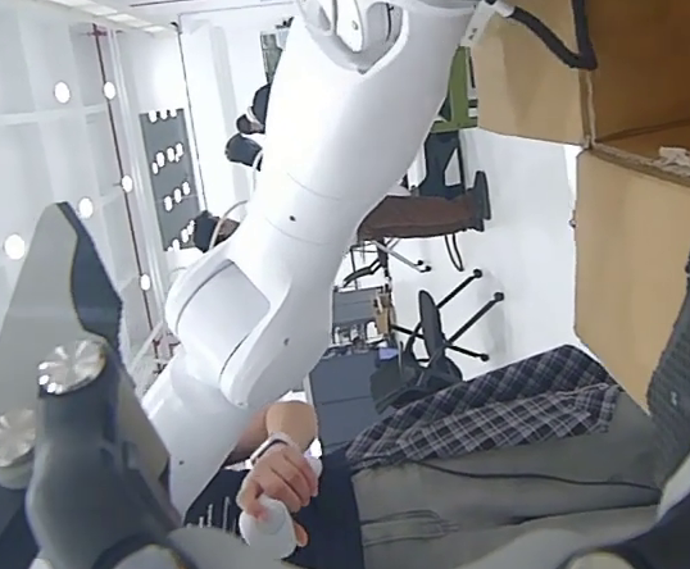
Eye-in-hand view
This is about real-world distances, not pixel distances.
The segment joining point (548, 213) and point (470, 397) has a length of 164.0 centimetres.
Point (71, 98) has a depth from the camera of 636.4 centimetres.
The difference in camera distance, point (331, 132) minus point (679, 224), is 11.2 centimetres.
The distance from the camera to point (200, 156) is 653.3 centimetres.
From point (71, 98) to point (331, 132) it is 689.0 centimetres.
Seen from the camera, point (125, 514) lies at a depth of 7.4 centimetres.
